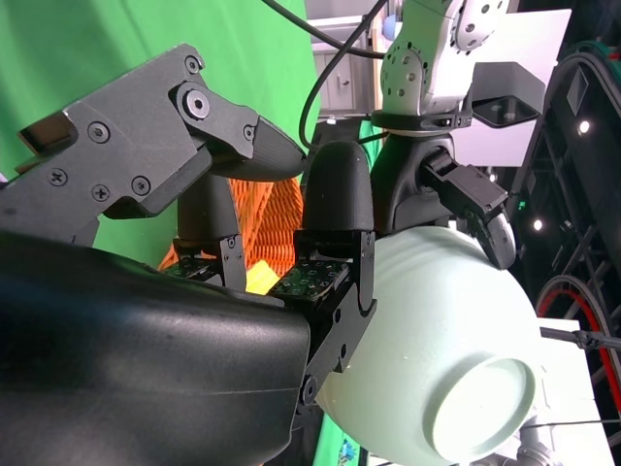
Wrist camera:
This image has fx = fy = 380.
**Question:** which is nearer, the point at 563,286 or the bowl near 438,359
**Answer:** The bowl near 438,359.

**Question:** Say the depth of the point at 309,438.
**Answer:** 776 mm.

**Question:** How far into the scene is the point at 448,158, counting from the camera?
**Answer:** 285 mm.

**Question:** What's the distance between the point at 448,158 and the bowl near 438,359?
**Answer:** 147 mm.

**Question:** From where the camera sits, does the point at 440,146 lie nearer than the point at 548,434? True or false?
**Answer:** True.

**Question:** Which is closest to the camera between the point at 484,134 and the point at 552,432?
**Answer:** The point at 552,432.

